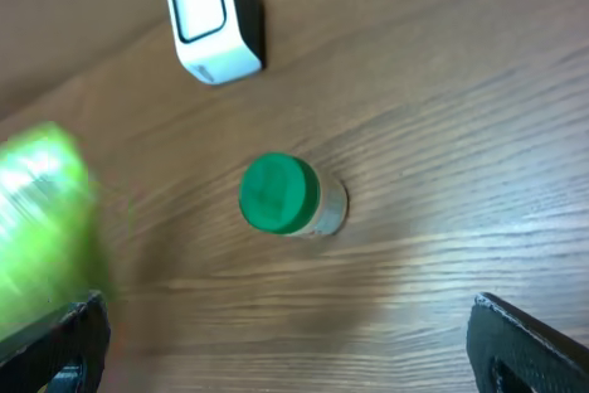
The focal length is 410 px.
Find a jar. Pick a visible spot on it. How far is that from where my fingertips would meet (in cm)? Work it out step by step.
Where the fingertips would meet: at (284, 314), depth ≈ 9.5 cm
Jar: at (293, 197), depth ≈ 31.9 cm
Forward = object depth - fingertip depth = 31.9 - 9.5 = 22.4 cm
Right of the fingertips ≈ 0.7 cm
Down from the fingertips ≈ -0.9 cm
Straight-line distance = √(forward² + right² + down²) = √(22.4² + 0.7² + (-0.9)²) = 22.4 cm
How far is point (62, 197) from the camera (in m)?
0.136
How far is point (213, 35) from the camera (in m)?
0.444
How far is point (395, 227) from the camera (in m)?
0.356
